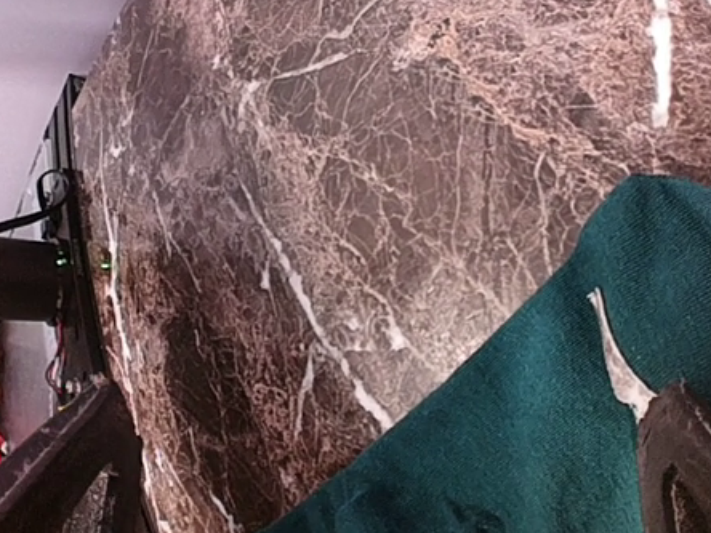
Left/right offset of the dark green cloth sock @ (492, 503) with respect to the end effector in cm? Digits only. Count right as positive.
3
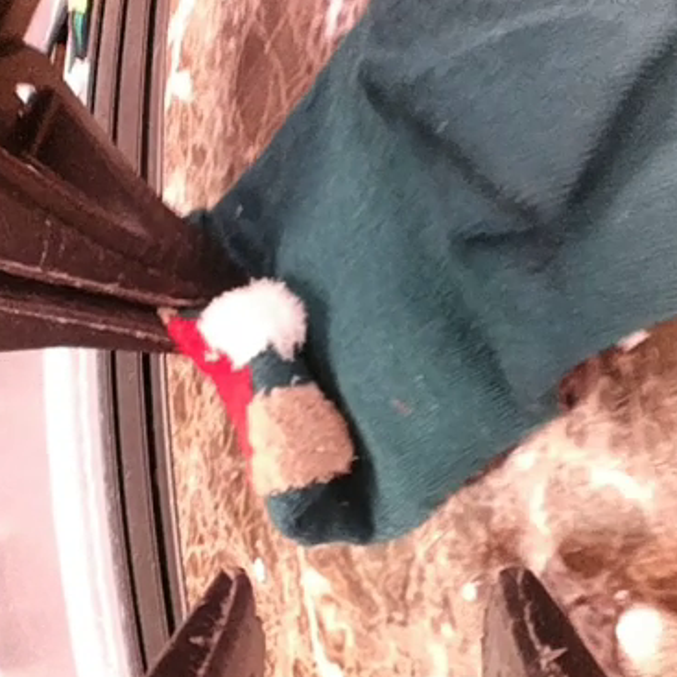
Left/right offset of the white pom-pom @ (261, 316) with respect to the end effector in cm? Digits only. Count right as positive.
-2
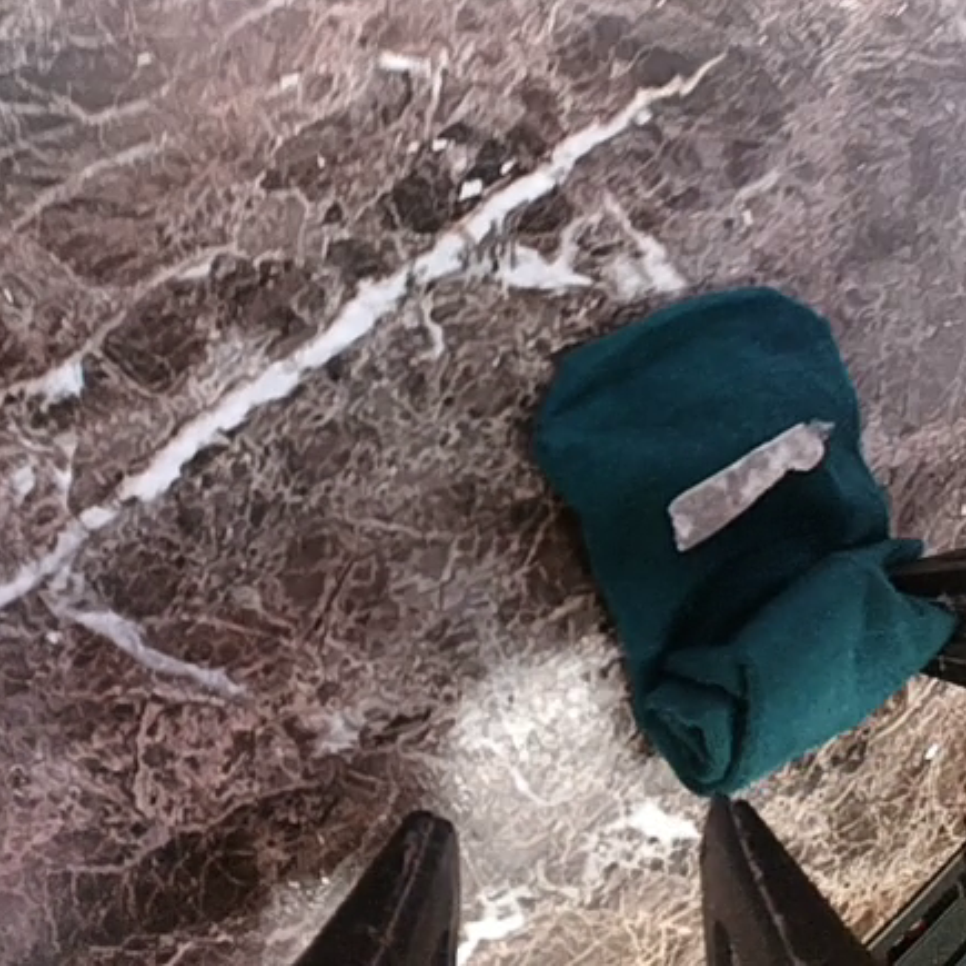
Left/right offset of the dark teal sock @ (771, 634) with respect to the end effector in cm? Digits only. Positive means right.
4
